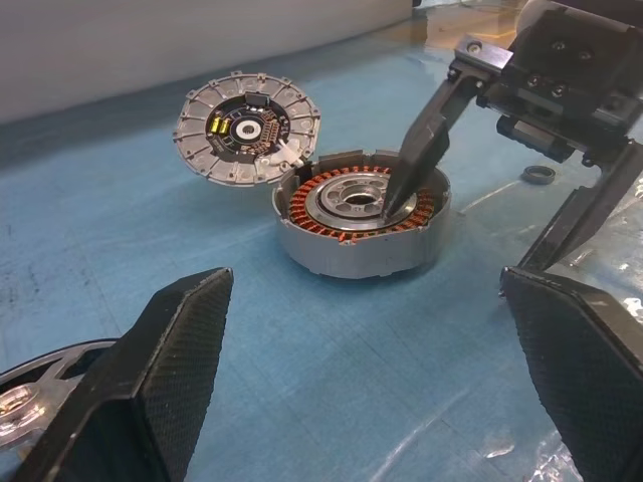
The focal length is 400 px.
From the camera's viewpoint, the farther of the surface at (554, 289) and the surface at (503, 370) is the surface at (503, 370).
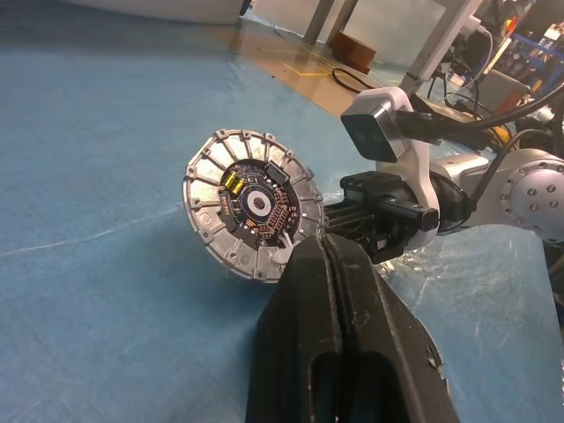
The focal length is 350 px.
From the camera's viewpoint, the farther of the surface at (338, 20) and the surface at (253, 87) is the surface at (338, 20).
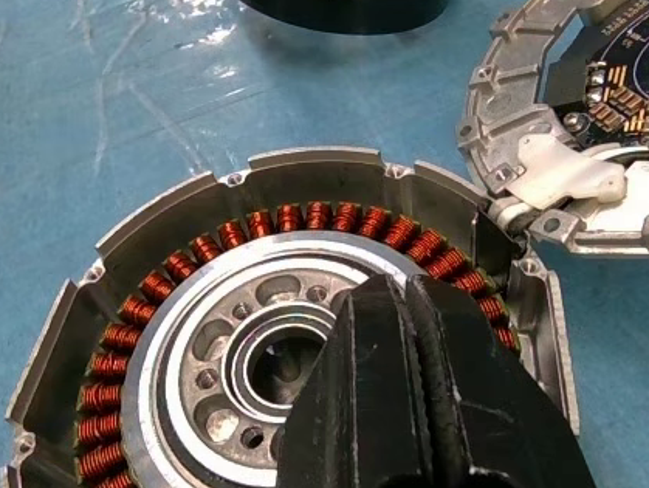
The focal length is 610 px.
From the camera's viewpoint, the farther of the surface at (16, 151) and the surface at (490, 406) is the surface at (16, 151).
